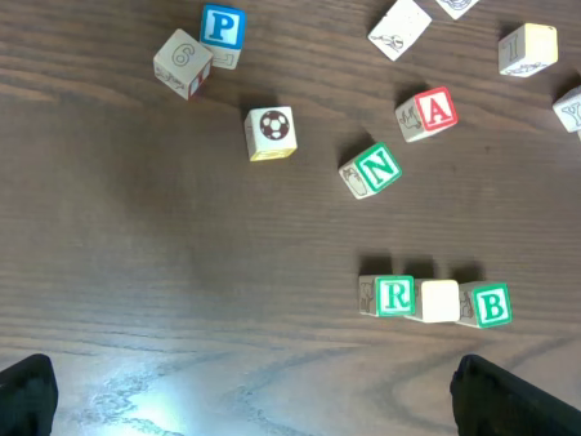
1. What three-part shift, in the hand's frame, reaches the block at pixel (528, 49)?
right: 22.5 cm, then up: 5.8 cm, then forward: 29.5 cm
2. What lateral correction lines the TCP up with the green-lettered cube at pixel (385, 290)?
right: 9.7 cm
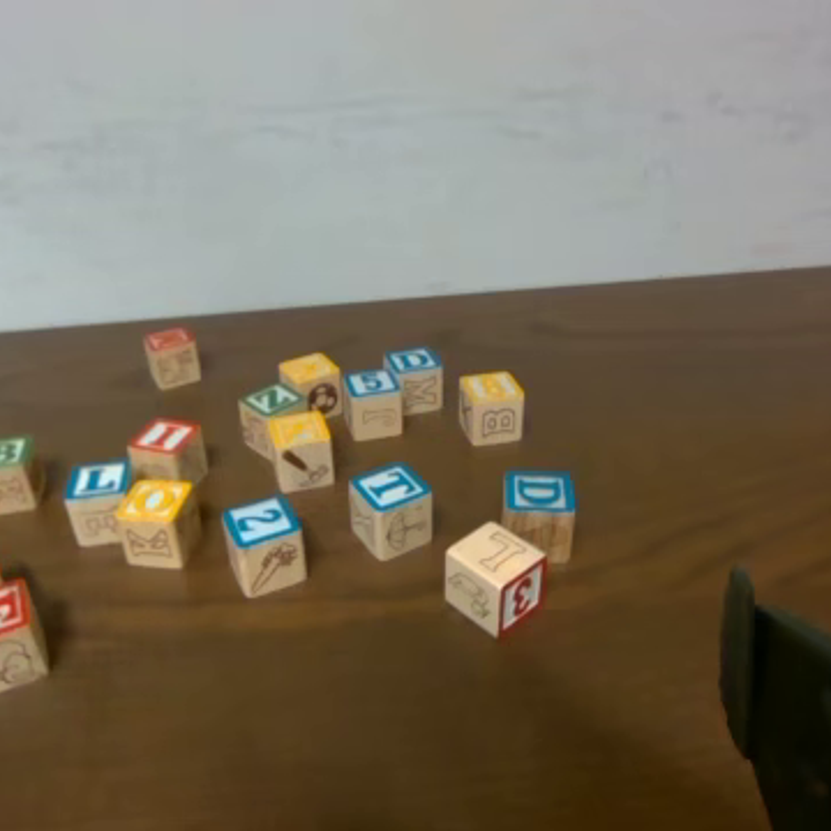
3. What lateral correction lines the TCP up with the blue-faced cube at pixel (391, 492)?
right: 2.2 cm
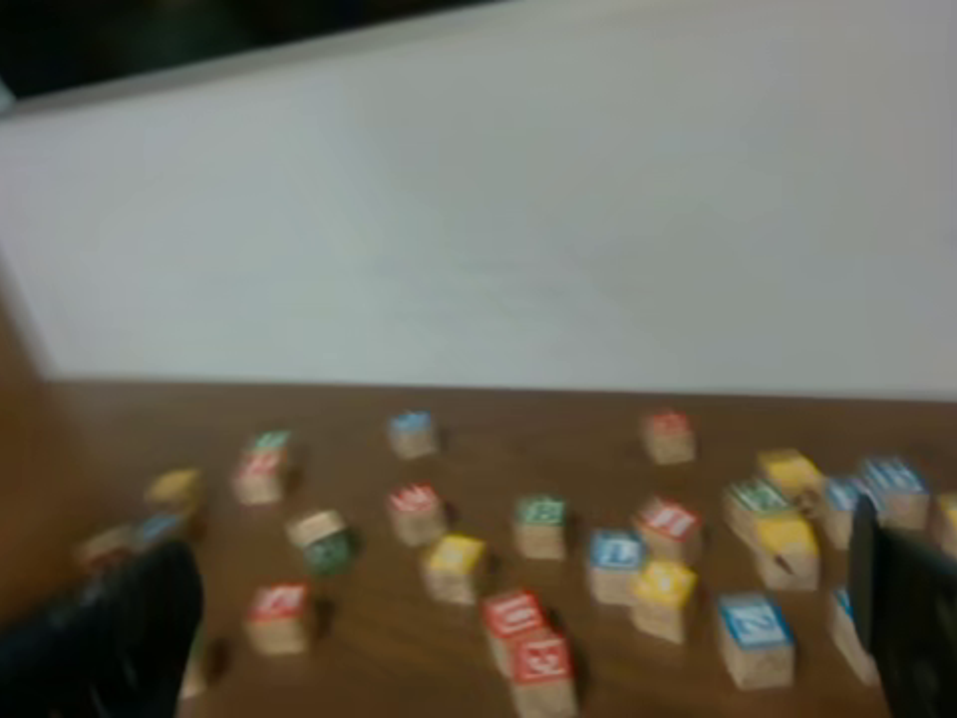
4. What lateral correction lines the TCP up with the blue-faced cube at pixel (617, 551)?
right: 5.8 cm
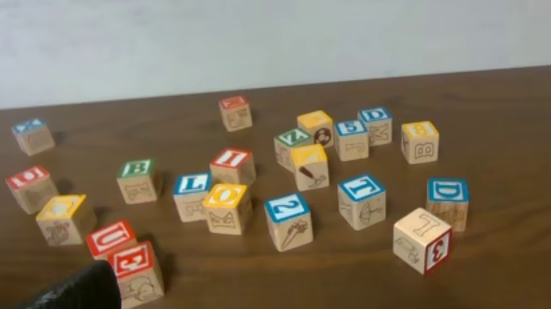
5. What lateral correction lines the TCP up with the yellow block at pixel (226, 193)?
left: 8.9 cm
